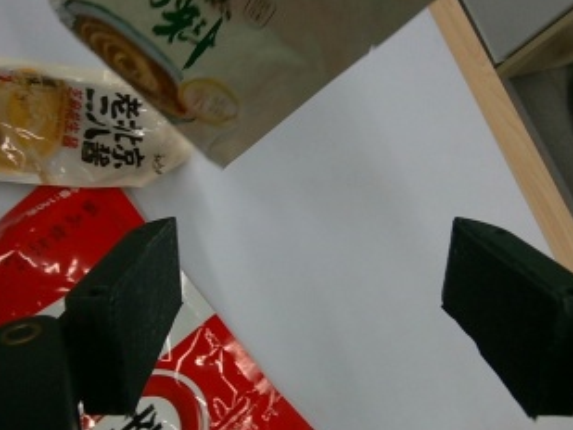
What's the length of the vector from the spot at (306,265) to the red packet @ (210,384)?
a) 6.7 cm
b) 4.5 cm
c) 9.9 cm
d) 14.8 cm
c) 9.9 cm
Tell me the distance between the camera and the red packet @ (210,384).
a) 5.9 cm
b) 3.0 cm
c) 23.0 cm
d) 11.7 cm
c) 23.0 cm
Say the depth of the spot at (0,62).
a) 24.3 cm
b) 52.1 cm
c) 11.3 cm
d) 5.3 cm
a) 24.3 cm
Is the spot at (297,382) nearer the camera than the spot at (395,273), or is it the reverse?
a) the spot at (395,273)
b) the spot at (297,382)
b) the spot at (297,382)
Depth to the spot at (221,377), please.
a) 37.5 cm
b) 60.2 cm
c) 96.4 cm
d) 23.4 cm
d) 23.4 cm
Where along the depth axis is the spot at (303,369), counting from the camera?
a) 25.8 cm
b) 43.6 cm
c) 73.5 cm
a) 25.8 cm
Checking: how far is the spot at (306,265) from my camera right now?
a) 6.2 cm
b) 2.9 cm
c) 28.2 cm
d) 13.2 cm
c) 28.2 cm
